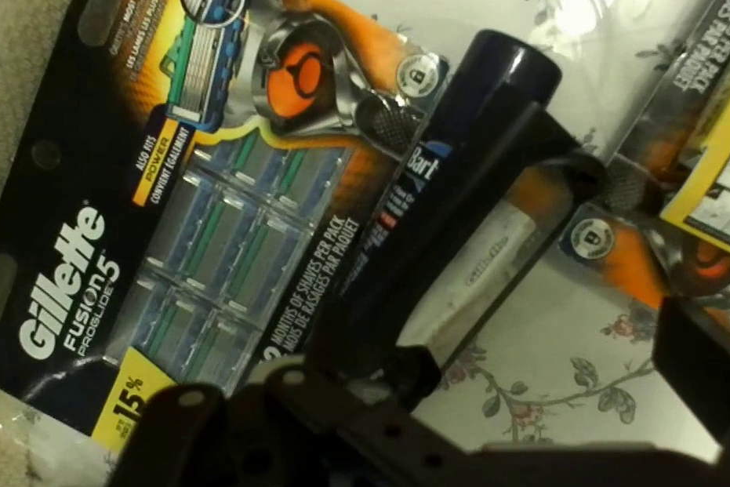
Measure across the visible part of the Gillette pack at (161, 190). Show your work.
Real size ~ 12.9 cm
Edge pixels: (28, 119), (333, 283)
Apparent size = sqrt((333 - 28)**2 + (283 - 119)**2) = 346 px
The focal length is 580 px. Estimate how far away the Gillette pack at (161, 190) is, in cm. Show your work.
Distance from the camera = focal length * real size / apparent size = 580 * 12.9 / 346 = 21.6 cm
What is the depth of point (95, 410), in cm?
23.8
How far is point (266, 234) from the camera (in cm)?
21.5
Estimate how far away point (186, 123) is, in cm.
20.9
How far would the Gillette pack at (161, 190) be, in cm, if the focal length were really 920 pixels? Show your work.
Distance from the camera = focal length * real size / apparent size = 920 * 12.9 / 346 = 34.3 cm
